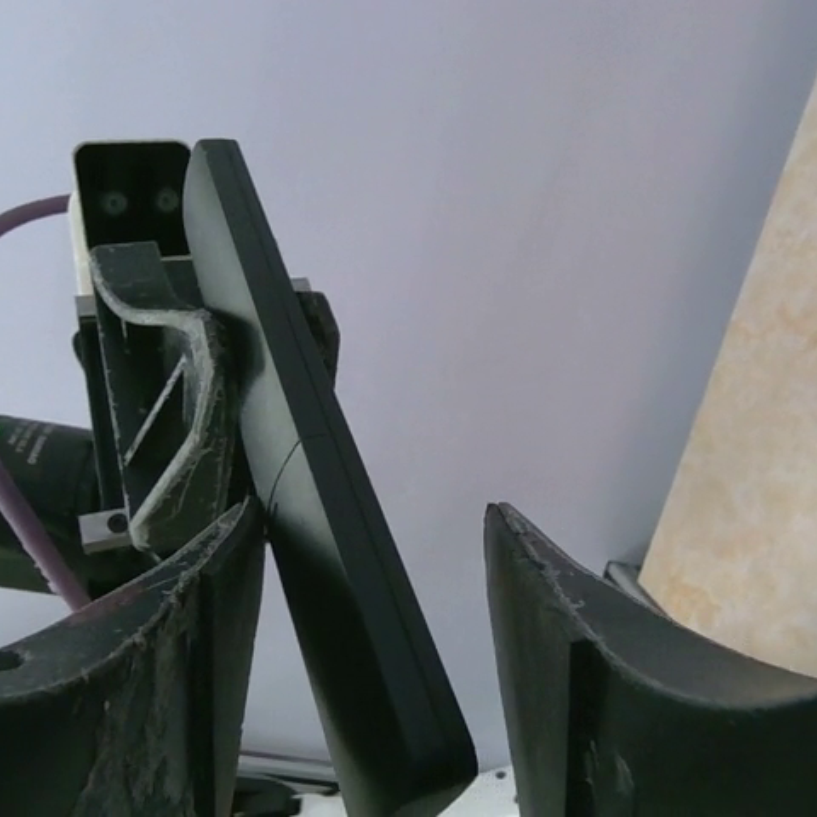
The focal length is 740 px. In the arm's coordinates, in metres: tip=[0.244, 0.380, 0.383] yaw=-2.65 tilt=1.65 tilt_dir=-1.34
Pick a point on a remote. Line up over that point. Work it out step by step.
Remote: pixel (269, 341)
Spot straight below the gripper: (375, 514)
Offset right in the picture ≈ 0.028 m (measured parallel to the ground, though from here the point appears left of the landing spot)
Offset up in the picture ≈ 0.006 m
Picture right, in the arm's axes = (cos(yaw), sin(yaw)) = (cos(-2.65), sin(-2.65)) = (-0.882, -0.472)
Picture up, in the arm's axes = (-sin(yaw), cos(yaw)) = (0.472, -0.882)
Move = offset right × picture right + offset up × picture up = 0.028 × (-0.882, -0.472) + 0.006 × (0.472, -0.882) = (-0.022, -0.019) m
Goal = tip + move = (0.244, 0.380) + (-0.022, -0.019) = (0.222, 0.361) m
Distance to move = √((-0.022)² + (-0.019)²) = 0.029 m
Lined up to begin with (within 0.02 m)? 0.029 ≥ 0.02, so no
